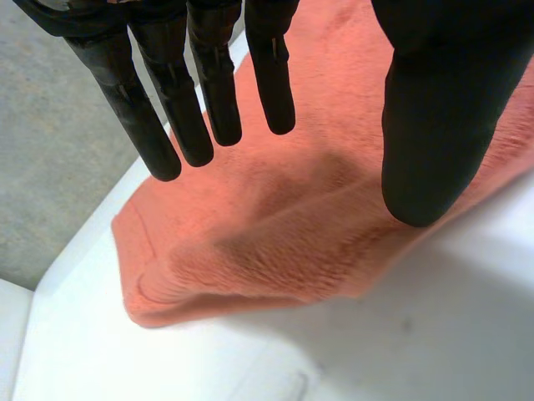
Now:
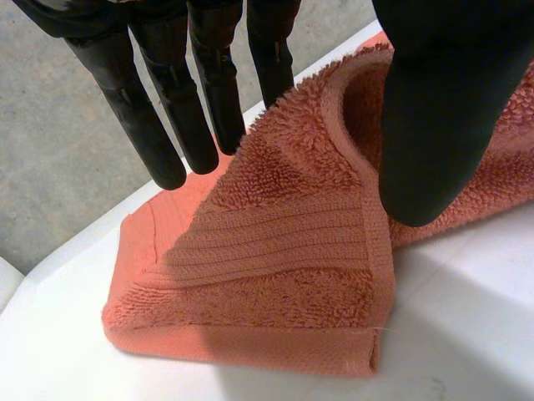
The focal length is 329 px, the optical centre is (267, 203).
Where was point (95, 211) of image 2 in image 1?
[79, 217]
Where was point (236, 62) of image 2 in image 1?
hidden
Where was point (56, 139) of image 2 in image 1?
[20, 160]
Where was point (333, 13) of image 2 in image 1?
out of view
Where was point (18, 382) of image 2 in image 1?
[72, 374]
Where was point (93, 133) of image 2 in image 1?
[54, 144]
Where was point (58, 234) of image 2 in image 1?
[51, 246]
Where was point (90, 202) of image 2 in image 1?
[72, 210]
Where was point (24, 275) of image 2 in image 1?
[33, 291]
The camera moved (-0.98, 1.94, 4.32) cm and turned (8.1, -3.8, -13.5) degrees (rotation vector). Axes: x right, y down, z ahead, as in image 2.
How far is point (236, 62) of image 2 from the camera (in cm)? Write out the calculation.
Match in image 1: hidden, so can't triangulate
Depth ≈ 60.6 cm
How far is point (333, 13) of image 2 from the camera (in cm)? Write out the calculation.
Match in image 1: out of view, so can't triangulate
Depth ≈ 65.6 cm
